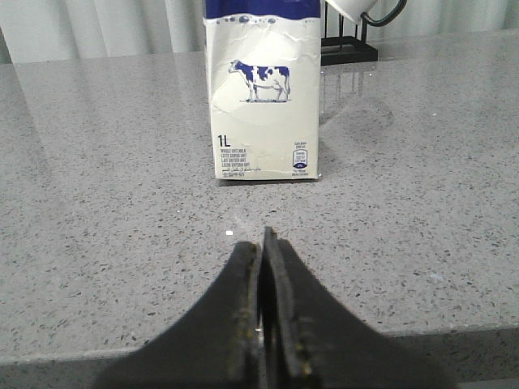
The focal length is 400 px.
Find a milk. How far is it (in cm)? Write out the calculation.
Location: (262, 44)
Endpoints: (208, 89), (318, 89)
Apparent size = 318 - 208 = 110 px
True size ≈ 7.1 cm
Depth = focal length * true size / apparent size = 400 * 7.1 / 110 = 25.8 cm
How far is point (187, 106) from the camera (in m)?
0.461
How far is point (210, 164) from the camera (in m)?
0.326
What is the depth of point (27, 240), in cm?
24.9
